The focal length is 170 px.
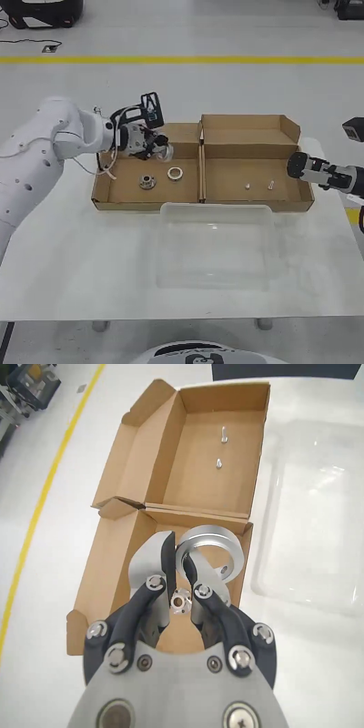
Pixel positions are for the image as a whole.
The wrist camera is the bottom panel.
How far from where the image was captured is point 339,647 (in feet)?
0.87

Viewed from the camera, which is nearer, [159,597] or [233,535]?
[159,597]

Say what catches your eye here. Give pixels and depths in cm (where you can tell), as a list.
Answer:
- large silver ring [211, 550]
- hub [178, 603]: 34.2 cm

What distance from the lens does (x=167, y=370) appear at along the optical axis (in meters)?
1.51

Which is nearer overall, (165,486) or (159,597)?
(159,597)

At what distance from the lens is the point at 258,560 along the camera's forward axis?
32.7 centimetres

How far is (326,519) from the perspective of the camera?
0.31 metres

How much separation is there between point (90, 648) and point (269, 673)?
7.3 centimetres

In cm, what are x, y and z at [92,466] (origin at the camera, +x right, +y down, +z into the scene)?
(-80.8, -71.5, 145.2)

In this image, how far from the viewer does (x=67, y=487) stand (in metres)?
1.47

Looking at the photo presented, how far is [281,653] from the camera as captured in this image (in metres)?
0.28

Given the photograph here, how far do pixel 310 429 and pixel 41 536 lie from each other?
1.91 meters

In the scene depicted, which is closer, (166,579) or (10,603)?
(166,579)

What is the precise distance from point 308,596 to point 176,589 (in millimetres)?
250

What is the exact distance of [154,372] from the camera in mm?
1546

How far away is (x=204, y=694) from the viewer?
0.05 metres

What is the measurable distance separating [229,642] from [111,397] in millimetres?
2309

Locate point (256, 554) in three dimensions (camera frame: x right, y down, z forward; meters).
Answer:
(0.149, 0.018, 0.330)
